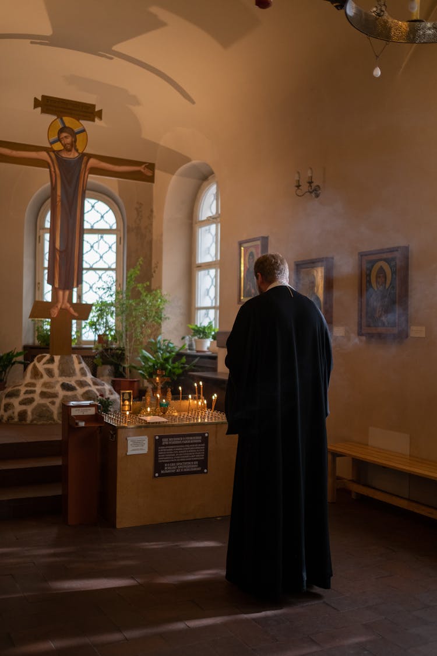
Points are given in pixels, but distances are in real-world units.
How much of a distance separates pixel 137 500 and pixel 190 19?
5295 mm

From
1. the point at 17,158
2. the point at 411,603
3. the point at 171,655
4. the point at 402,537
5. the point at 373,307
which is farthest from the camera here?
the point at 17,158

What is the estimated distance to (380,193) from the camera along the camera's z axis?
20.0 feet

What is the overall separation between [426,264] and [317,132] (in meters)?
2.26

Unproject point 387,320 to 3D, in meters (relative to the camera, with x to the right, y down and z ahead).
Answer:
(1.55, -0.07, 5.95)

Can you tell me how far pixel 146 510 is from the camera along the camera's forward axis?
5105 mm

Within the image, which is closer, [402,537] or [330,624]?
[330,624]

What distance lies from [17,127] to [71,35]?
2.76m

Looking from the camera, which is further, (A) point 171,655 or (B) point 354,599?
(B) point 354,599

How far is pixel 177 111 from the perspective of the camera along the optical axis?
9.52 m

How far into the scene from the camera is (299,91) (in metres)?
7.30

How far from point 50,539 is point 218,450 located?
58.6 inches

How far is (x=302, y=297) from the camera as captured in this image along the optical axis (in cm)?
385

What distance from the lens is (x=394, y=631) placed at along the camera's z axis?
335 cm

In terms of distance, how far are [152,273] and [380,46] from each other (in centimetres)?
618

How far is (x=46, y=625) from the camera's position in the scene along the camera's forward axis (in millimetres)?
3328

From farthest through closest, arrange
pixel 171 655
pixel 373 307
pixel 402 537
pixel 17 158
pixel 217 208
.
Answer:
pixel 217 208
pixel 17 158
pixel 373 307
pixel 402 537
pixel 171 655

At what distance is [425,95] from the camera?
5.61 metres

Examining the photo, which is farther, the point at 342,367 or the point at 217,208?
the point at 217,208

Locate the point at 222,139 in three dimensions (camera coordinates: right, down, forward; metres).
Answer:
(0.05, -2.65, 9.10)

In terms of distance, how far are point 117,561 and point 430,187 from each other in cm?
392

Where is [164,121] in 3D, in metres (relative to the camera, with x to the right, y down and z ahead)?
(-0.84, -3.18, 9.99)

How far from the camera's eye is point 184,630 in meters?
3.30
